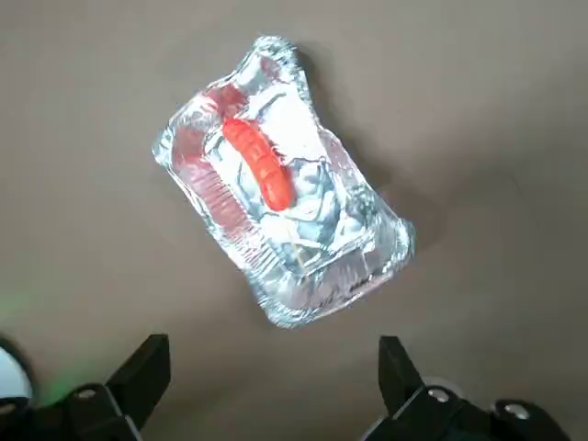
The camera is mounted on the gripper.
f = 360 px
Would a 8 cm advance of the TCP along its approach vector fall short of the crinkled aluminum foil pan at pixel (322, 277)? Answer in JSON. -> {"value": true}
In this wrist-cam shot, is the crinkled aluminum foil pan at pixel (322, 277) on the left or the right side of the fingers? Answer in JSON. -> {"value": "right"}
